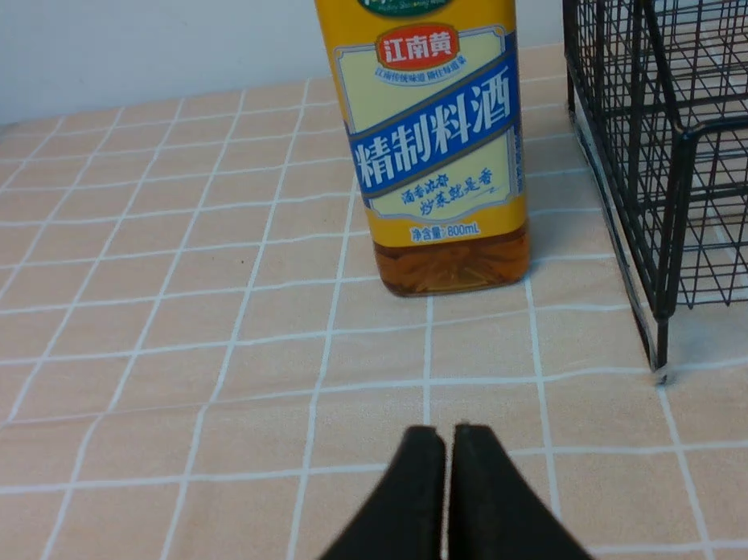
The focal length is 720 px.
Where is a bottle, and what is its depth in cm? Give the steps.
Position in the image: (424, 53)
Endpoints: (350, 148), (521, 138)
Apparent size = √((521 − 350)² + (148 − 138)²) = 171 px
True size ≈ 7.2 cm
Distance = focal length × true size ÷ apparent size = 720 × 7.2 ÷ 171 = 30.3 cm
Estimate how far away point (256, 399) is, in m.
0.32
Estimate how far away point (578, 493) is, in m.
0.26
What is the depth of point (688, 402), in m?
0.29
